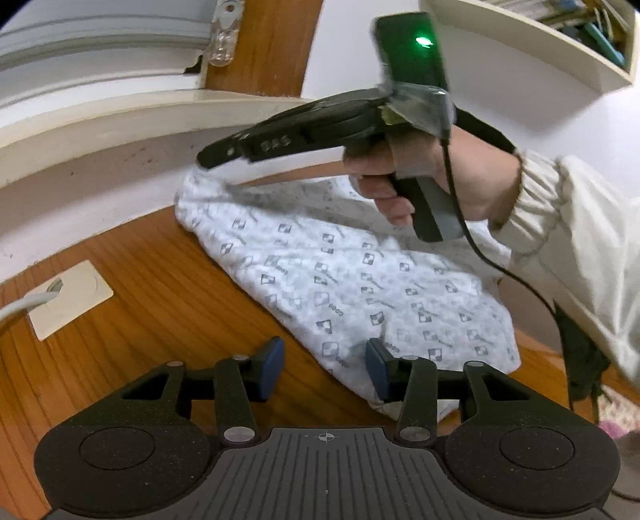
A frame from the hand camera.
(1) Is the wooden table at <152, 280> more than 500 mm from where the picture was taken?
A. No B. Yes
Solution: A
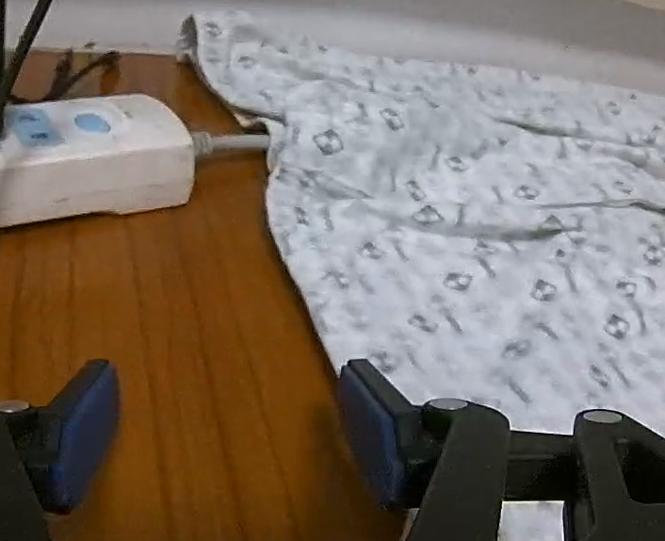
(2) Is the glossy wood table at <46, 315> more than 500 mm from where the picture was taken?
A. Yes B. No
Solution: B
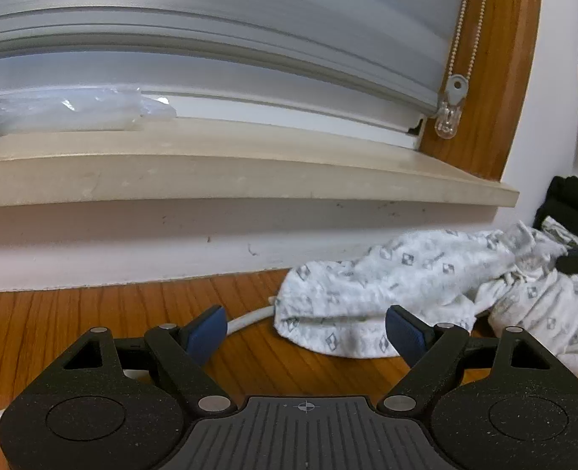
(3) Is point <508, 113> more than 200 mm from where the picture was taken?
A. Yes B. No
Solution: A
